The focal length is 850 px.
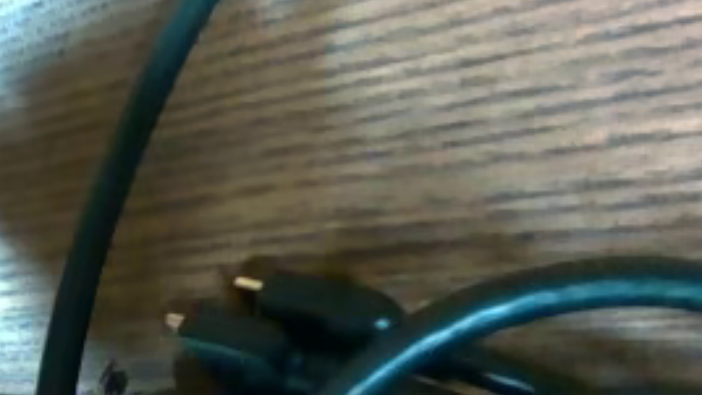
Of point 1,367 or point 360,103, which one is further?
point 1,367

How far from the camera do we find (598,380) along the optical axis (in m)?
0.121

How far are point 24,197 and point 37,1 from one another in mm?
36

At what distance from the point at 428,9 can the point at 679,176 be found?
0.040m

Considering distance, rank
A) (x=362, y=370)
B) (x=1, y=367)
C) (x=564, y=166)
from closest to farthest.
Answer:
1. (x=362, y=370)
2. (x=564, y=166)
3. (x=1, y=367)

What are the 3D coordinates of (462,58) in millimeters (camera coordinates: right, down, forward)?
(15, -19, 125)

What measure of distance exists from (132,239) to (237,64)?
36mm

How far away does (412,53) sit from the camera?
127 millimetres

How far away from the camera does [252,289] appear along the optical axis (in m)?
0.136

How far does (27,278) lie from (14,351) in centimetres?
1.6

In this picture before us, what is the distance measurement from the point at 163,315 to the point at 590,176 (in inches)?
2.83

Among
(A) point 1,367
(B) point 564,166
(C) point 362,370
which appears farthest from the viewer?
(A) point 1,367

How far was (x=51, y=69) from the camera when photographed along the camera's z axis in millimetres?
148

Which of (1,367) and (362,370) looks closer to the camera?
(362,370)

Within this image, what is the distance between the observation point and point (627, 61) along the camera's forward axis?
11.8 centimetres

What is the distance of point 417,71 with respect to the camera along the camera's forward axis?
127 mm

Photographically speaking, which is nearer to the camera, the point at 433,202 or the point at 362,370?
the point at 362,370

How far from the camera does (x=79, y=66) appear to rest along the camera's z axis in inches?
5.77

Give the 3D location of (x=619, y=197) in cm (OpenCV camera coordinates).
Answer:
(3.4, 0.0, 12.0)

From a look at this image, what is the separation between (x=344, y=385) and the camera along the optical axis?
9.8 cm

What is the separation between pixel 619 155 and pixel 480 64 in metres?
0.022

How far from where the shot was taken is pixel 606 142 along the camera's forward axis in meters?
0.120

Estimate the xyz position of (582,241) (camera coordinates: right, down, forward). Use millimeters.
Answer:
(30, 6, 122)
